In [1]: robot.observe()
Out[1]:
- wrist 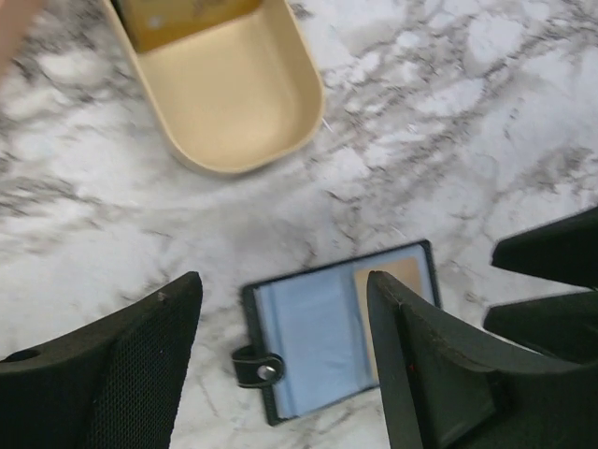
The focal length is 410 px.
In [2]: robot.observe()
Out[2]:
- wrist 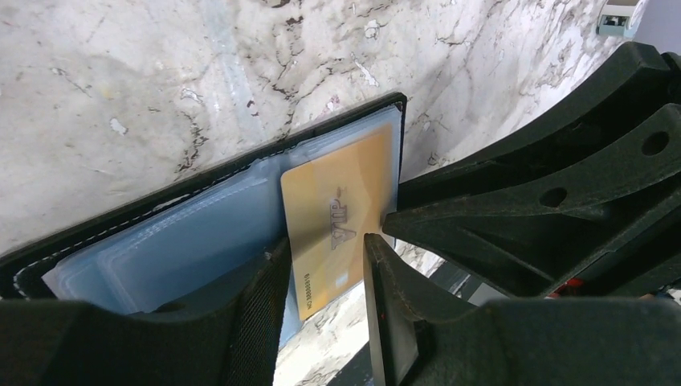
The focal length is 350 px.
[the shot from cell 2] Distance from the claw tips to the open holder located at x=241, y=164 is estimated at 2 inches.
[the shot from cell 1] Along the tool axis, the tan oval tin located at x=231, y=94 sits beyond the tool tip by 7 inches.
